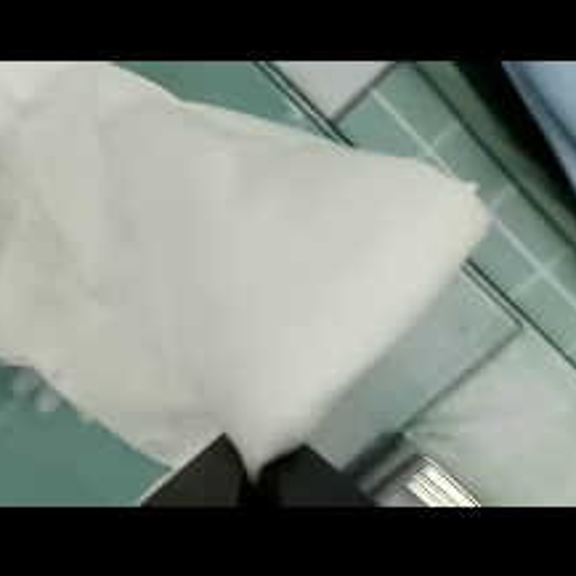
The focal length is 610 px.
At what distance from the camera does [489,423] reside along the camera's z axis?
40.2 cm

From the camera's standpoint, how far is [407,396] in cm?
39.9

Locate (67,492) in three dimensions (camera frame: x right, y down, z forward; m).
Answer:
(-0.147, 0.137, 0.393)

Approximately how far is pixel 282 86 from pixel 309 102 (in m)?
0.019

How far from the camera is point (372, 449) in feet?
1.320

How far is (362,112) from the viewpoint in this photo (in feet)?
1.242

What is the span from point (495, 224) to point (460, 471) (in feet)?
0.531

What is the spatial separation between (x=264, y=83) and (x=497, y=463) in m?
0.285

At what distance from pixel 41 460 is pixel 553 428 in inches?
13.16

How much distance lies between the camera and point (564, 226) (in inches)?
15.29

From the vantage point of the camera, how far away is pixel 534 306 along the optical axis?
39.6cm

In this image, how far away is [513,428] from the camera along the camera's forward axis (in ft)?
1.320

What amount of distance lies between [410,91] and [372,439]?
0.722 feet

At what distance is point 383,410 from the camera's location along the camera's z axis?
0.400 metres

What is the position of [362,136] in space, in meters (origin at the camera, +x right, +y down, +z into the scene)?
(0.045, -0.092, 0.380)

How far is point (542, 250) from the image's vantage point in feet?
1.289

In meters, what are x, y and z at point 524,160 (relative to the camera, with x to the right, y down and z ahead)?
(0.143, -0.077, 0.384)

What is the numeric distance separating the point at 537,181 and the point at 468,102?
2.52 inches
